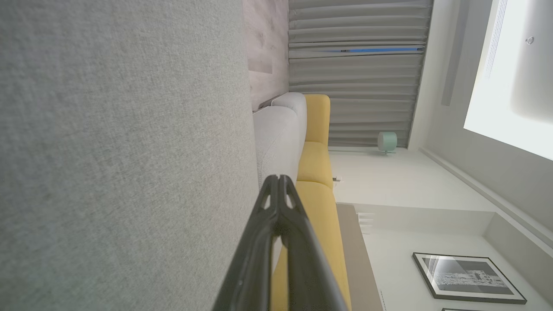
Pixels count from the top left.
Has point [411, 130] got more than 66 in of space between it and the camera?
Yep.

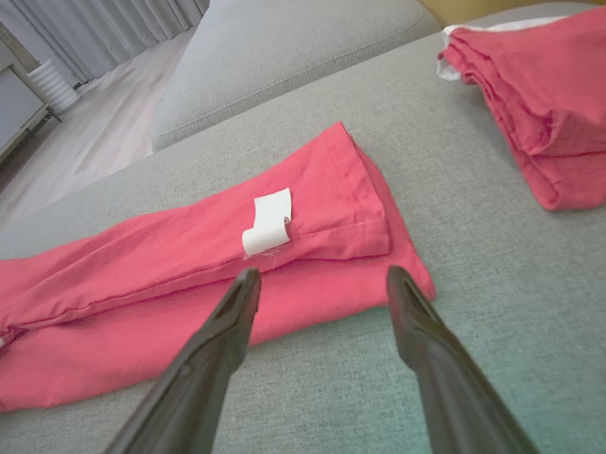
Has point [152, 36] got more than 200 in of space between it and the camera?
Nope.

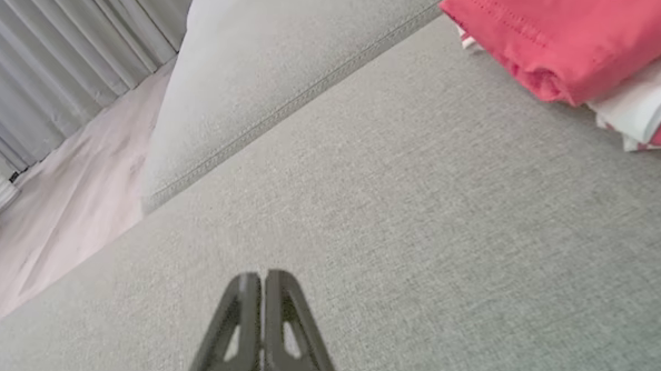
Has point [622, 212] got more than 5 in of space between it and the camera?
Yep.

